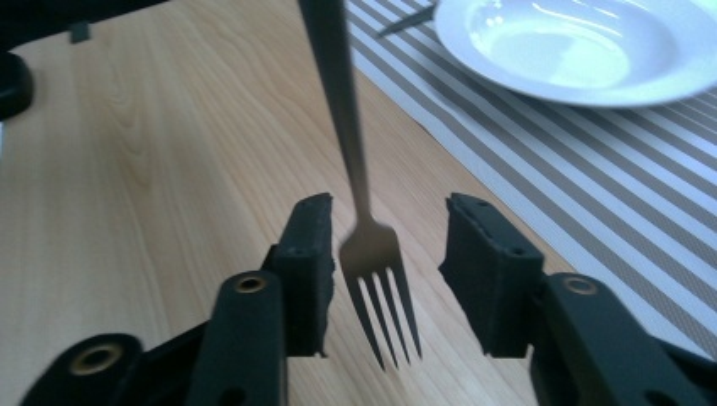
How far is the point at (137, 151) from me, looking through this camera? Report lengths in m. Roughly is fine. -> roughly 0.28 metres
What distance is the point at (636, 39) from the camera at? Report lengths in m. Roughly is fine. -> roughly 0.30 metres
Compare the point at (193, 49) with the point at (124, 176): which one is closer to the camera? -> the point at (124, 176)
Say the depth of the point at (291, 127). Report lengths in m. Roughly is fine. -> roughly 0.29 metres
